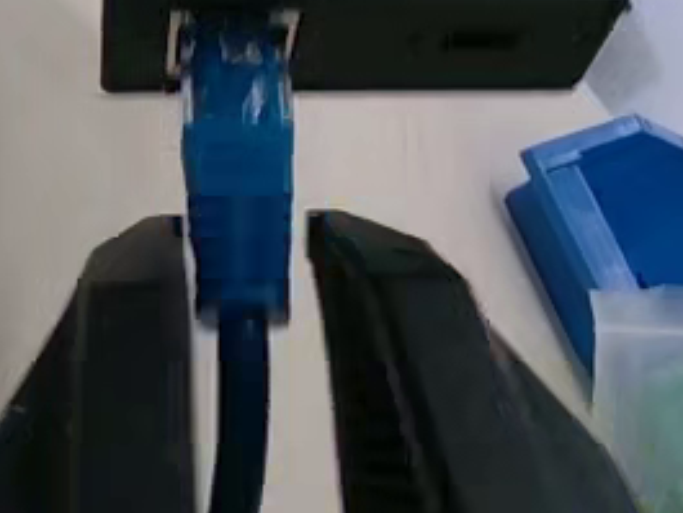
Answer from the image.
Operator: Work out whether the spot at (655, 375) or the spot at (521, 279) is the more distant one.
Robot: The spot at (521, 279) is further.
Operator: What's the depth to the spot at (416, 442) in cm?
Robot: 7 cm from the camera.
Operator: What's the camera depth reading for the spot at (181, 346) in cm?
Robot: I'd estimate 7 cm.
